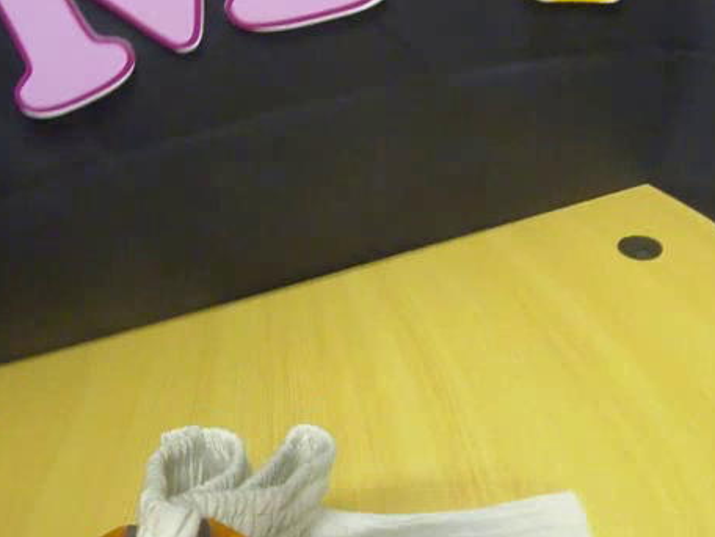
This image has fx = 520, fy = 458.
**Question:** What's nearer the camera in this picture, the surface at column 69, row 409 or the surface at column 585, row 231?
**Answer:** Closer: the surface at column 69, row 409

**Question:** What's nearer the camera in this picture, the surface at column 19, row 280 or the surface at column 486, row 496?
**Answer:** Closer: the surface at column 486, row 496

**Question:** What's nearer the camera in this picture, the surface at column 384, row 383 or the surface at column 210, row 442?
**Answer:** Closer: the surface at column 210, row 442

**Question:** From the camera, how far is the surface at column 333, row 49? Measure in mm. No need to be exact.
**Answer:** It's about 439 millimetres away.

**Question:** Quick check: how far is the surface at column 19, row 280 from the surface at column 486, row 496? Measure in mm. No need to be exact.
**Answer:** Estimated: 514 millimetres.

